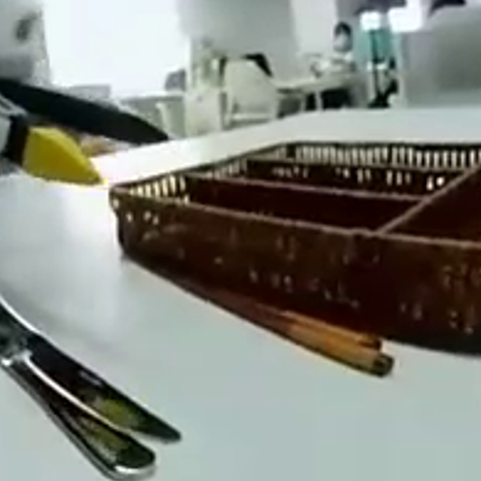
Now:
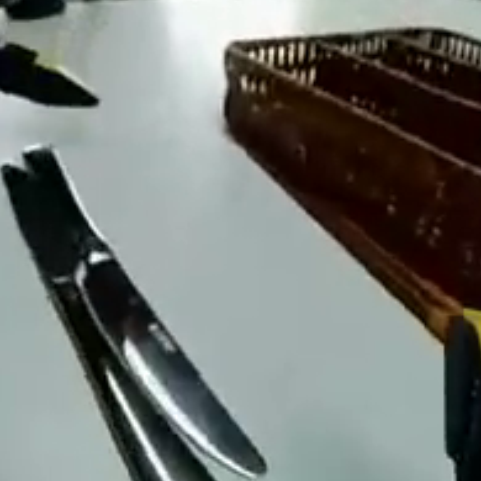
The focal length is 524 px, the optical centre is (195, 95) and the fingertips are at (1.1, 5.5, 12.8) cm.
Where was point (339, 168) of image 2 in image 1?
[210, 257]
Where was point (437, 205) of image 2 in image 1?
[285, 260]
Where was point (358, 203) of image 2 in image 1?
[232, 278]
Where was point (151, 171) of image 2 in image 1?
[67, 296]
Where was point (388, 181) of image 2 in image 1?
[247, 254]
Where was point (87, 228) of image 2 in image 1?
[23, 327]
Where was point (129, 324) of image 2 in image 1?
[66, 375]
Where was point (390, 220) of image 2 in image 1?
[256, 282]
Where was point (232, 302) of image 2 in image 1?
[141, 354]
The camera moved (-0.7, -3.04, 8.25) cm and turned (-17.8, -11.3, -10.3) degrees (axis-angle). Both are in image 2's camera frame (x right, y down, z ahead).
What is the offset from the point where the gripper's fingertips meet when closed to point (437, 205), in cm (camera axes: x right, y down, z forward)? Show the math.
Same point in image 1: (285, 260)
Lens distortion: significant, but it mostly cancels in the depth
With the camera's turn undone = (285, 260) rotated by (17.8, 11.3, 10.3) degrees = (372, 119)
Shift in y = 119 - 205 = -86 px
Pixels from centre = 119 - 95 = 24 px
Depth = (focal length * move down - pixels from centre * move ahead) / shift = (524 * (-3.04) - 24 * 8.25) / (-86) = (-1592.96 - 198) / (-86) = -1790.96 / (-86) = 20.8 cm
Right of the camera ~ 10.6 cm
Down from the camera ~ 4.9 cm
From the fingertips = (right, down, depth) - fingertips = (10.6, 4.9, 20.8) - (1.1, 5.5, 12.8) = (9.5, -0.6, 8.0) cm
Is that point where the fingertips would close? no
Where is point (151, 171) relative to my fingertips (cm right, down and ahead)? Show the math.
Same point in image 1: (67, 296)
Lens distortion: too large to triangulate
Estimated depth ~ 29.2 cm
Right of the camera = (x - centre x) * depth / focal length = (151 - 195) * 29.2 / 524 = -2.5 cm
Down from the camera = (y - centre y) * depth / focal length = (171 - 95) * 29.2 / 524 = 4.2 cm
From the fingertips = (right, down, depth) - fingertips = (-2.5, 4.2, 29.2) - (1.1, 5.5, 12.8) = (-3.6, -1.3, 16.4) cm
Is that point where the fingertips would close? no
